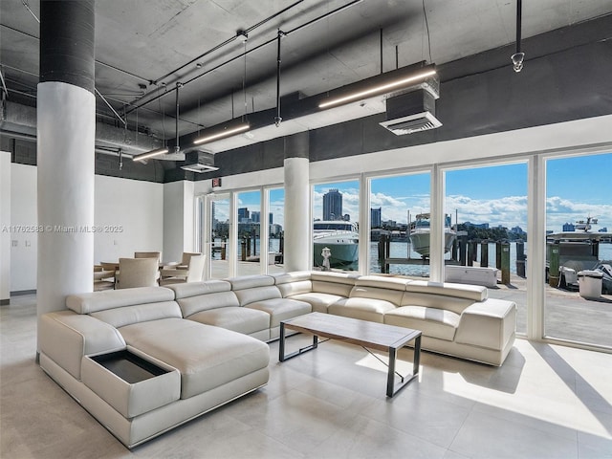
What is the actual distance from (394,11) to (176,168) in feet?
23.8

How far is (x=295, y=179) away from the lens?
6531mm

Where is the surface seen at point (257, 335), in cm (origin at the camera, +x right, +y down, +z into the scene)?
(-59, 128, 409)

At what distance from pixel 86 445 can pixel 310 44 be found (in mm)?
4632

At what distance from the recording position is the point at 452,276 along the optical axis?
5258 mm

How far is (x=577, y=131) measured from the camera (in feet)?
13.5

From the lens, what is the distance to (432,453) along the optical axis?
7.07ft

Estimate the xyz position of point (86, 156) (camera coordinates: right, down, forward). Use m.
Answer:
(-2.37, -0.79, 3.63)

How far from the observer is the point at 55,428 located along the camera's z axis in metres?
2.37

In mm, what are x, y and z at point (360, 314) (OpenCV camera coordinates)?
(740, 1139, 4531)

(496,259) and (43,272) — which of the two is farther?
(496,259)

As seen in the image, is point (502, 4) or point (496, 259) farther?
point (496, 259)

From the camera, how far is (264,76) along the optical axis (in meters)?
5.24

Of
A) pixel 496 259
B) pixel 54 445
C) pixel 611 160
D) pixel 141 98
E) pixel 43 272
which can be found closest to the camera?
pixel 54 445

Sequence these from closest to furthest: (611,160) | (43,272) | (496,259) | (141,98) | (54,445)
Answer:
1. (54,445)
2. (43,272)
3. (611,160)
4. (496,259)
5. (141,98)

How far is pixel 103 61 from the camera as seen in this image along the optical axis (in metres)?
4.86

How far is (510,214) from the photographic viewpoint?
188 inches

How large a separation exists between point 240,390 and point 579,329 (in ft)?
14.4

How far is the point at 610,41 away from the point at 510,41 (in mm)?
1001

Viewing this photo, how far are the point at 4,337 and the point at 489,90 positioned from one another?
7.19 meters

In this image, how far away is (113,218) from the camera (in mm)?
8445

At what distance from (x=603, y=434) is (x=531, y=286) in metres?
2.38

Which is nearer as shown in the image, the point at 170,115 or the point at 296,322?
the point at 296,322
